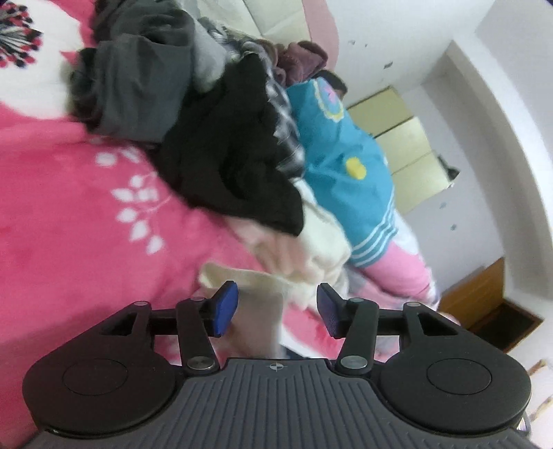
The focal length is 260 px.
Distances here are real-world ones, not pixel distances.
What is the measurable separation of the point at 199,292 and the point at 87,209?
0.329 feet

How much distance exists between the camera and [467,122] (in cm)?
214.7

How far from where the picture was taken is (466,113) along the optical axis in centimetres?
213.9

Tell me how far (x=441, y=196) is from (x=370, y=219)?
2.312 metres

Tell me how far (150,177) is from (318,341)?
13.48 inches

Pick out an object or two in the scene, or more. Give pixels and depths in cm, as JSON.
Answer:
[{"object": "slack dark grey garment", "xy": [138, 83], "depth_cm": 13.8}, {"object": "plush pink blanket", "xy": [69, 214], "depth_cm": 9.9}, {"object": "matte black knit", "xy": [235, 162], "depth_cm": 28.5}, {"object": "thick cream fleece", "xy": [324, 249], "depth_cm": 35.2}]

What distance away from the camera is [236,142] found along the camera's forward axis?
0.948ft

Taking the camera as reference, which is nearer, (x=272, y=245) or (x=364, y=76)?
(x=272, y=245)

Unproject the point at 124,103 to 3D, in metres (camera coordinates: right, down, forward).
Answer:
(-0.101, -0.081, 0.134)

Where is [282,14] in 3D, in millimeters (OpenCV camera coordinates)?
(16, -719, 658)

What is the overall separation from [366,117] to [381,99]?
25.7cm

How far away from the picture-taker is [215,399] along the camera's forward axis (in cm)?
4.7

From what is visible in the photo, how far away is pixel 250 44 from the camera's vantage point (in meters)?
0.353

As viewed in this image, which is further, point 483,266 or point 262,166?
point 483,266

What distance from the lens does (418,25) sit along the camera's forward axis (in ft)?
3.643

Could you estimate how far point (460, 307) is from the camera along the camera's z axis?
81.81 inches

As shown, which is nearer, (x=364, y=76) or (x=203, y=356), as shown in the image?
(x=203, y=356)

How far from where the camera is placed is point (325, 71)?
1001 millimetres
